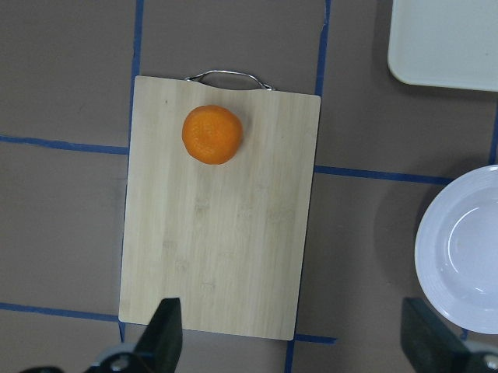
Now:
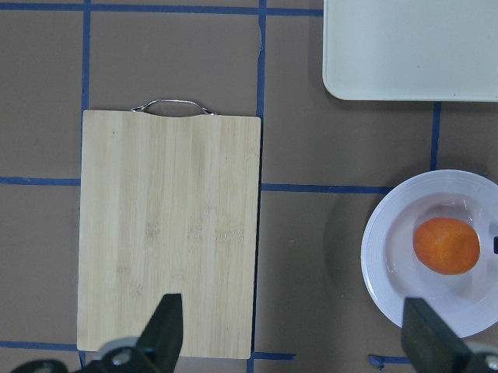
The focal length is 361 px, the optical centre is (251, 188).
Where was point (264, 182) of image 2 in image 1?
[318, 164]
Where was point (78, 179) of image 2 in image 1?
[125, 148]
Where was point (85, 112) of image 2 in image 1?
[137, 78]
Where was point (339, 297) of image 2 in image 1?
[385, 284]
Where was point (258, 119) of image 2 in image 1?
[318, 98]
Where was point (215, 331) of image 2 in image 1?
[258, 311]
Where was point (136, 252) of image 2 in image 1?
[183, 228]
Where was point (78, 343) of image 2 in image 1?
[120, 314]
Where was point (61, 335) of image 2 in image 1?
[102, 305]
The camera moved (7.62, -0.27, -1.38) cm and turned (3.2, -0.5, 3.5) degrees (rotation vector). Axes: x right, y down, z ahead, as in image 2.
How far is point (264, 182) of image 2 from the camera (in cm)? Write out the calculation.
Same point in image 1: (318, 164)
Lens distortion: small
Without the rotation = (318, 164) rotated by (-3.2, 0.5, -3.5) degrees = (320, 180)
Parallax in x = 320 - 264 = 56 px
Pixels from centre = 320 - 251 = 69 px
Depth = (focal length · move right - pixels from centre · move ahead) / parallax = (361 · 7.62 - 69 · (-1.38)) / 56 = (2750.82 - (-95.22)) / 56 = 2846.04 / 56 = 50.8 cm
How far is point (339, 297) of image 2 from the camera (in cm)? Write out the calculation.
Same point in image 1: (385, 284)
Lens distortion: small
Without the rotation = (385, 284) rotated by (-3.2, 0.5, -3.5) degrees = (397, 298)
Parallax in x = 397 - 339 = 58 px
Pixels from centre = 397 - 251 = 146 px
Depth = (focal length · move right - pixels from centre · move ahead) / parallax = (361 · 7.62 - 146 · (-1.38)) / 58 = (2750.82 - (-201.48)) / 58 = 2952.3 / 58 = 50.9 cm
